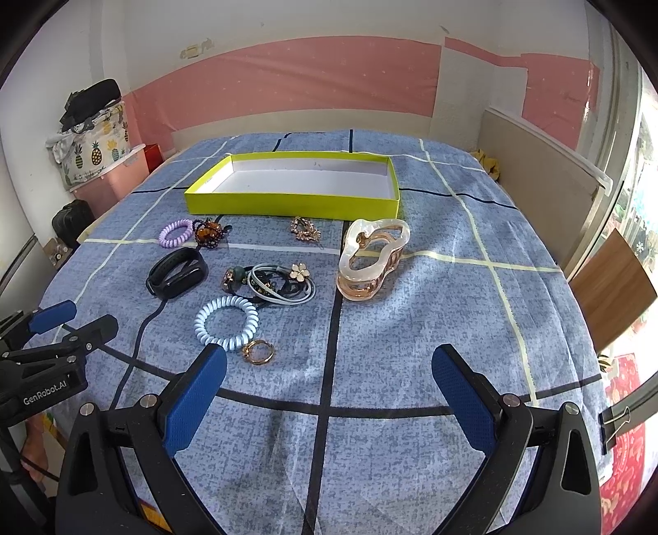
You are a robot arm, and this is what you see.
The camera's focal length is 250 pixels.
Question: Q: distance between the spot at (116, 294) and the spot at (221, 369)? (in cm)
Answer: roughly 21.8 centimetres

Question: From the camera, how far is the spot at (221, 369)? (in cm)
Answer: Estimated at 9.8 centimetres.

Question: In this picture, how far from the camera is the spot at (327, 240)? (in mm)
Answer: Its depth is about 263 millimetres.

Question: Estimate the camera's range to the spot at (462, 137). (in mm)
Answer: 1167 millimetres or so.

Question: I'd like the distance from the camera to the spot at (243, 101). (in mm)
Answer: The camera is 1212 millimetres from the spot at (243, 101).

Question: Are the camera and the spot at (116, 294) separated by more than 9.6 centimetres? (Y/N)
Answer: Y.

